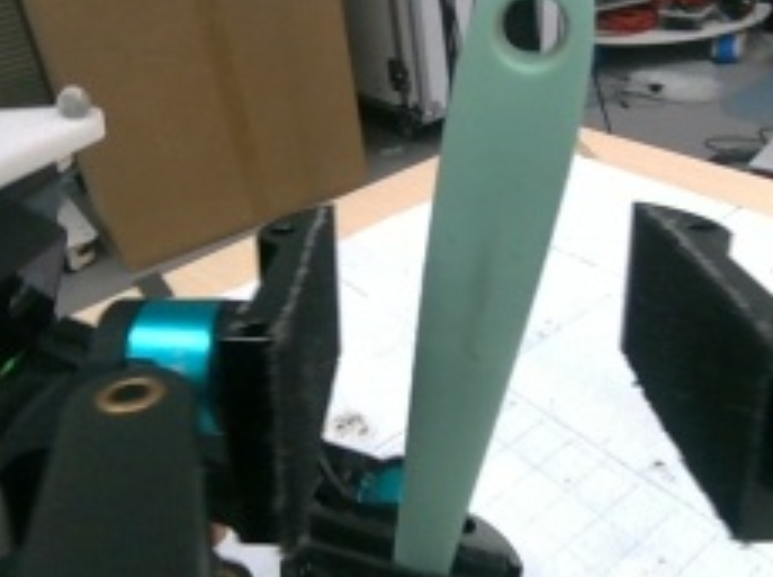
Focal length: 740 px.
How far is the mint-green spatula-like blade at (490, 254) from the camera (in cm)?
9.0
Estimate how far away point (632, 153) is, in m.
0.673
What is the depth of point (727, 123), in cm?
229.2
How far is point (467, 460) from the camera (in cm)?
10.9
